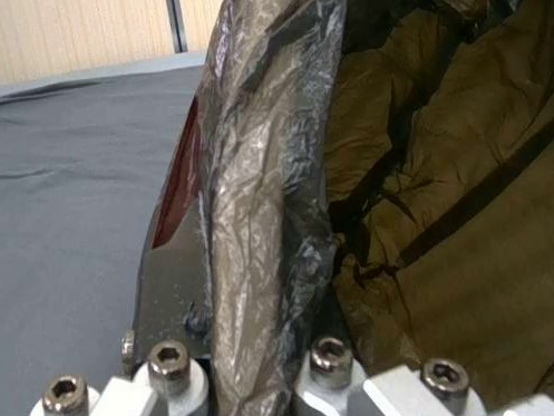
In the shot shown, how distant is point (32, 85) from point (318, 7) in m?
1.062

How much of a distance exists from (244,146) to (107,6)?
103.0 cm

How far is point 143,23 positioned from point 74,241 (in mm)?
592

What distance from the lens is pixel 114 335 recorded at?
42.5 centimetres

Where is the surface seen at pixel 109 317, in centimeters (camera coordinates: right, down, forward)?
(-14.0, 6.9, 44.3)

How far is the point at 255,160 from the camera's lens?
111 mm

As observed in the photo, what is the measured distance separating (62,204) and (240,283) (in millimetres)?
557

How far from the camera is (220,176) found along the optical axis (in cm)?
11.3

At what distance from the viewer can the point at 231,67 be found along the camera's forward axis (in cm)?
11.7

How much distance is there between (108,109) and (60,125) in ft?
0.257

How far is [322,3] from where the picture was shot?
0.384 ft

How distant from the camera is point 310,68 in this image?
0.380 feet

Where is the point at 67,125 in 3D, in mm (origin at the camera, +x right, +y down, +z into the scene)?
(-328, -97, 816)

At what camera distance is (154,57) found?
3.524ft

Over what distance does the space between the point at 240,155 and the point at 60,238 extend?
488mm

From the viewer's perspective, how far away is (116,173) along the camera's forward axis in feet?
2.142

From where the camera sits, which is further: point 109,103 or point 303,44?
point 109,103

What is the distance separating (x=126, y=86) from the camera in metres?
0.917

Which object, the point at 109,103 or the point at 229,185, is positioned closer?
the point at 229,185

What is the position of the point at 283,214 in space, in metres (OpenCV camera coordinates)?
(0.001, 0.001, 0.110)
